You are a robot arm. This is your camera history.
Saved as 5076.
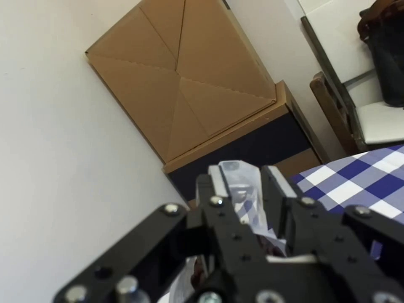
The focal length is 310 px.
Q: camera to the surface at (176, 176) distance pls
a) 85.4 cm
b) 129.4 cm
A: b)
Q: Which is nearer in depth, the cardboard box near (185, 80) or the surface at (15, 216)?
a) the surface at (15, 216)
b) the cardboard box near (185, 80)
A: a)
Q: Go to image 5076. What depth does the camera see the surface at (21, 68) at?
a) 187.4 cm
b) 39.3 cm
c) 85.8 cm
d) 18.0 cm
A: c)
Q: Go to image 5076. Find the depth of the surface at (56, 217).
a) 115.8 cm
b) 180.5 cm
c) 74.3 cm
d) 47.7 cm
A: c)
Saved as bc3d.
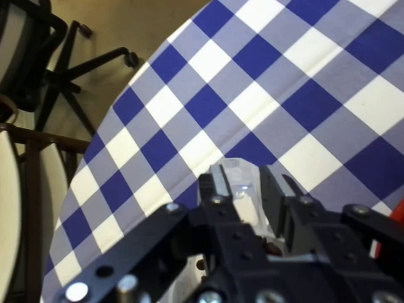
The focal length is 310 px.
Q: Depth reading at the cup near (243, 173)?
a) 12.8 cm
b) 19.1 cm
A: b)
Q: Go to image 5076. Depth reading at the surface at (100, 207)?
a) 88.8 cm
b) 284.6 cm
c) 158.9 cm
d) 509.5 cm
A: a)
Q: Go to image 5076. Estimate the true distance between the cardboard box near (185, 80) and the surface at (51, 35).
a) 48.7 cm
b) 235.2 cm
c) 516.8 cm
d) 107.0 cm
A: a)
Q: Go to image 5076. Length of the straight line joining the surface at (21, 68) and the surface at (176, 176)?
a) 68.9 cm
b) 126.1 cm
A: a)
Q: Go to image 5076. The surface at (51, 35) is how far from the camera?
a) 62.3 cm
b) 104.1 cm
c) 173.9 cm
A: b)
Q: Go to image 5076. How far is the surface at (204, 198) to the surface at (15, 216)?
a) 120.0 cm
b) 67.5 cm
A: b)
